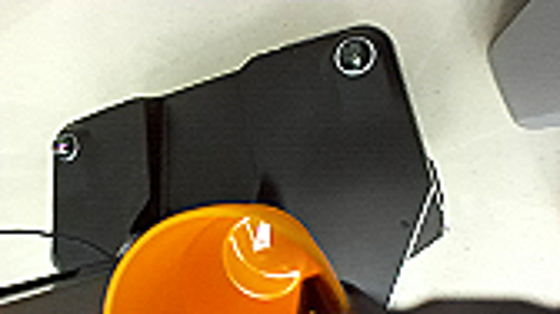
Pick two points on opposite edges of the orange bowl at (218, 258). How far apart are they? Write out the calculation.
Real size ≈ 7.9 cm
Opposite edges: (121, 258), (325, 258)
Size in pixels = 325 - 121 = 204 px
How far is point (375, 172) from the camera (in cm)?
39.7
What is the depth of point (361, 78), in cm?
41.7
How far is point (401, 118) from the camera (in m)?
0.40
